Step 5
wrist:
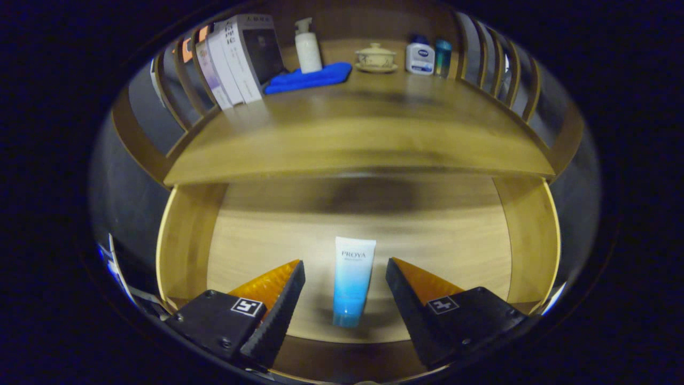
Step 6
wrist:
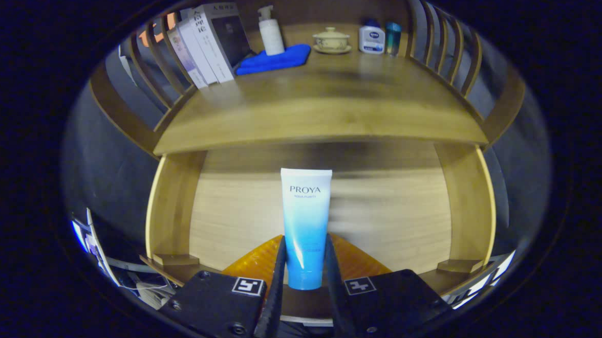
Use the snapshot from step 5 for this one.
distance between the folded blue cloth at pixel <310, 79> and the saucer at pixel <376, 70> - 13.4cm.
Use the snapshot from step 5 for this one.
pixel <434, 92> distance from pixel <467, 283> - 31.4cm.
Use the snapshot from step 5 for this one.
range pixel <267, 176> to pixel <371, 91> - 18.1cm.
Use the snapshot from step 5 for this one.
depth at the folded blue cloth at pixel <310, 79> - 21.1cm.
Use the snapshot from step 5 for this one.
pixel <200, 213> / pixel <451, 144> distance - 33.7cm.
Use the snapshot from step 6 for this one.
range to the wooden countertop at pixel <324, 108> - 17.3cm.
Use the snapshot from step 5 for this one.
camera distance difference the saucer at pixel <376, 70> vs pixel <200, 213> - 4.5cm.
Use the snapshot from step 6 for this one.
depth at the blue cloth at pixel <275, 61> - 24.7cm.
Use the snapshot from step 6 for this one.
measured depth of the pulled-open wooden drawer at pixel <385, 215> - 21.4cm.
